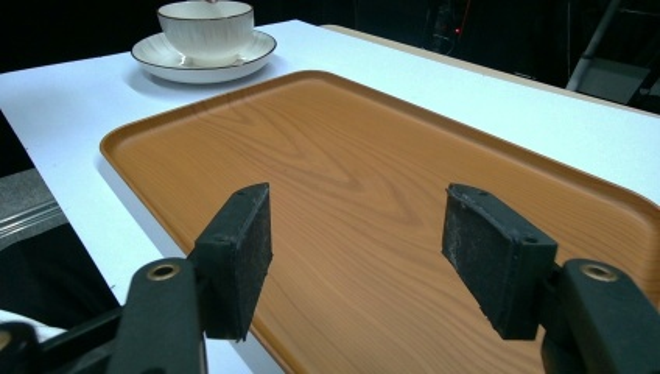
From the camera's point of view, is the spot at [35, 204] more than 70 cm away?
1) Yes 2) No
1

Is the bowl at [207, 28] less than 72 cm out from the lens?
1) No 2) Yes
2

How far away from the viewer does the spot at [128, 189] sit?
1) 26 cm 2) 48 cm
1

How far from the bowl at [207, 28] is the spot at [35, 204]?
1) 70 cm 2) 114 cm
2

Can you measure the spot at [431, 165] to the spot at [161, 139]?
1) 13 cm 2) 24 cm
2

